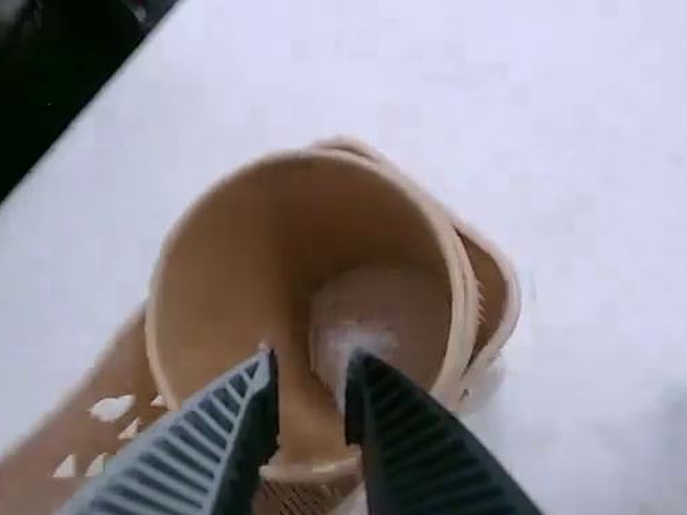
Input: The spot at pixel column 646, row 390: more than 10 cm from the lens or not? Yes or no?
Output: Yes
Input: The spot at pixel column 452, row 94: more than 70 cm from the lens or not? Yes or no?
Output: No
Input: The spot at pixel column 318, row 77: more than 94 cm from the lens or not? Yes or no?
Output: No
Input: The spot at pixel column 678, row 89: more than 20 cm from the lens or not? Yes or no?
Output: Yes
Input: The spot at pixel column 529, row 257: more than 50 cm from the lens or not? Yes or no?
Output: No
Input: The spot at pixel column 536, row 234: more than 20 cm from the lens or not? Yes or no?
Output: Yes
